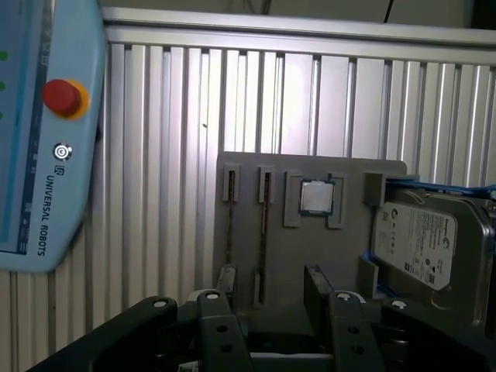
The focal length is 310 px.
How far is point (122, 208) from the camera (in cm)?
32.8
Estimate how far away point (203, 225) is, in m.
0.34
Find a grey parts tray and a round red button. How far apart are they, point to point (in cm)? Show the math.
Grey parts tray: at (331, 239), depth ≈ 33.4 cm
Round red button: at (60, 94), depth ≈ 26.6 cm
Gap in the image plane ≈ 29.0 cm
Depth gap = 33.4 − 26.6 = 6.8 cm
Straight-line distance = √(gap in the image plane² + depth gap²) = √(29.0² + 6.8²) = 29.8 cm
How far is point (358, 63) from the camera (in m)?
0.33
